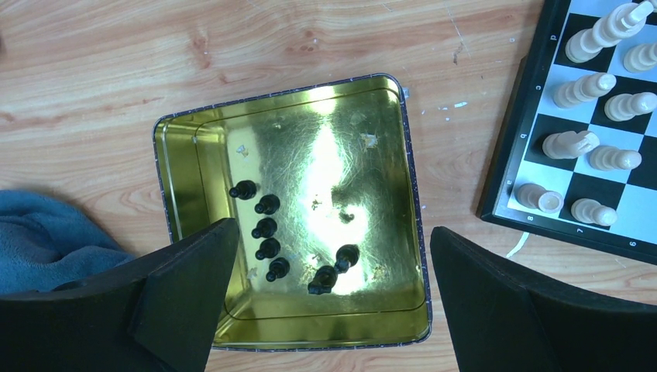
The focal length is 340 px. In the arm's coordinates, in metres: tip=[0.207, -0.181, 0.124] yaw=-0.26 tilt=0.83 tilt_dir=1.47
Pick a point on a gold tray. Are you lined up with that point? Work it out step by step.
Gold tray: pixel (313, 141)
Going straight down, the gripper lands at: (359, 205)
Error right in the picture ~ -0.036 m
Error up in the picture ~ 0.049 m
Picture right, in the arm's axes = (cos(yaw), sin(yaw)) = (cos(-0.26), sin(-0.26)) = (0.966, -0.257)
Picture up, in the arm's axes = (-sin(yaw), cos(yaw)) = (0.257, 0.966)
Move = error right * picture right + error up * picture up = -0.036 * (0.966, -0.257) + 0.049 * (0.257, 0.966) = (-0.022, 0.057) m
New position = tip + move = (0.207, -0.181) + (-0.022, 0.057) = (0.185, -0.124) m
Length of the move = sqrt((-0.022)**2 + 0.057**2) = 0.061 m
Lined up (within 0.02 m)? 0.061 >= 0.02, so no
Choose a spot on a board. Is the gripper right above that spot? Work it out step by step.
Board: pixel (624, 189)
Going straight down, the gripper lands at: (359, 205)
Error right in the picture ~ 0.171 m
Error up in the picture ~ 0.019 m
Picture right, in the arm's axes = (cos(yaw), sin(yaw)) = (cos(-0.26), sin(-0.26)) = (0.966, -0.257)
Picture up, in the arm's axes = (-sin(yaw), cos(yaw)) = (0.257, 0.966)
Move = error right * picture right + error up * picture up = 0.171 * (0.966, -0.257) + 0.019 * (0.257, 0.966) = (0.170, -0.026) m
New position = tip + move = (0.207, -0.181) + (0.170, -0.026) = (0.377, -0.207) m
Length of the move = sqrt(0.170**2 + (-0.026)**2) = 0.172 m
Lined up (within 0.02 m)? 0.172 >= 0.02, so no
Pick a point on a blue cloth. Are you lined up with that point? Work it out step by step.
Blue cloth: pixel (58, 249)
Going straight down, the gripper lands at: (359, 205)
Error right in the picture ~ -0.261 m
Error up in the picture ~ -0.048 m
Picture right, in the arm's axes = (cos(yaw), sin(yaw)) = (cos(-0.26), sin(-0.26)) = (0.966, -0.257)
Picture up, in the arm's axes = (-sin(yaw), cos(yaw)) = (0.257, 0.966)
Move = error right * picture right + error up * picture up = -0.261 * (0.966, -0.257) + (-0.048) * (0.257, 0.966) = (-0.264, 0.021) m
New position = tip + move = (0.207, -0.181) + (-0.264, 0.021) = (-0.057, -0.160) m
Length of the move = sqrt((-0.264)**2 + 0.021**2) = 0.265 m
Lined up (within 0.02 m)? 0.265 >= 0.02, so no
